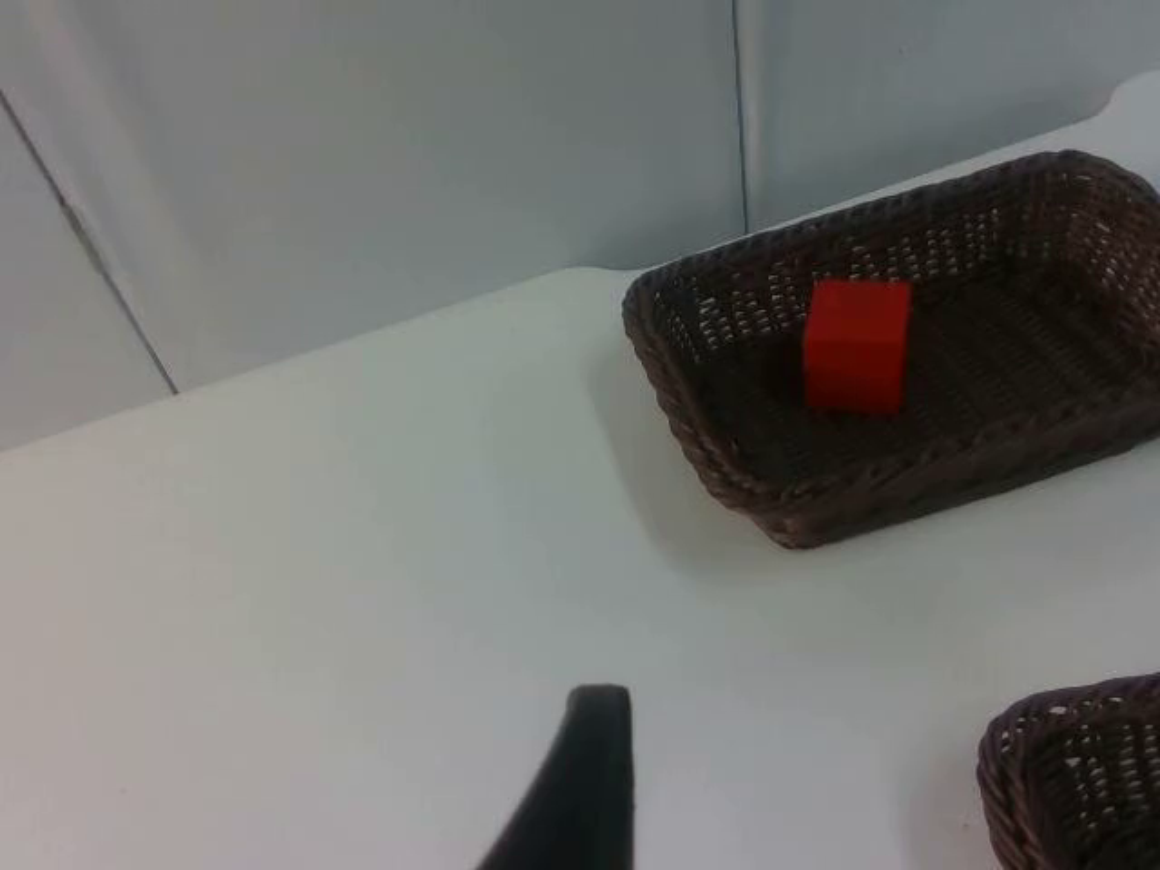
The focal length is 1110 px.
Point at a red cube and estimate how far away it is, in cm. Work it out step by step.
Position in the image: (856, 343)
Edges: (851, 410), (860, 281)
Span in the image = sqrt((860 - 851)**2 + (410 - 281)**2) = 129 px
Real span ~ 6.7 cm
Depth = focal length * real span / span in the image = 1110 * 6.7 / 129 = 57.7 cm
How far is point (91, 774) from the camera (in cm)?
53.0
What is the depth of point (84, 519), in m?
0.648
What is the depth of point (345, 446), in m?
0.659
